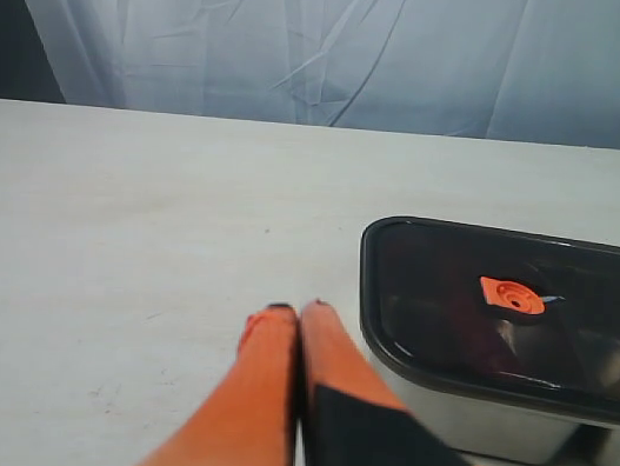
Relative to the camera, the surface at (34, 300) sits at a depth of 390 mm.
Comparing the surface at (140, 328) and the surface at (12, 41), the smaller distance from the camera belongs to the surface at (140, 328).
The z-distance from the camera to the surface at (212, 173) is 569 mm.
